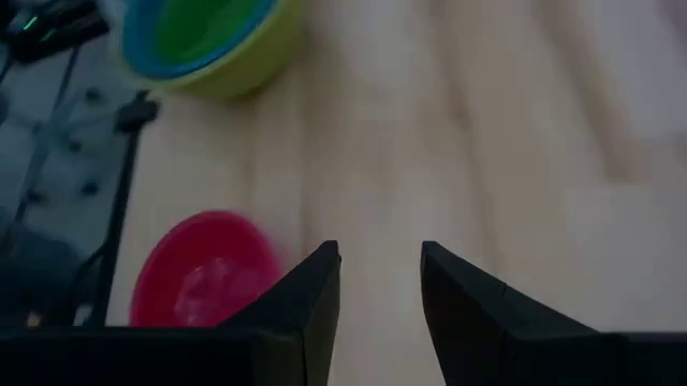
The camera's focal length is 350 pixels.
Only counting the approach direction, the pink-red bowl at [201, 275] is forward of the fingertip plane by 5.1 inches.
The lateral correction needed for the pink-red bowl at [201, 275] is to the left.
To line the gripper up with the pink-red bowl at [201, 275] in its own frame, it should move 4.7 inches to the left and 3.7 inches down.
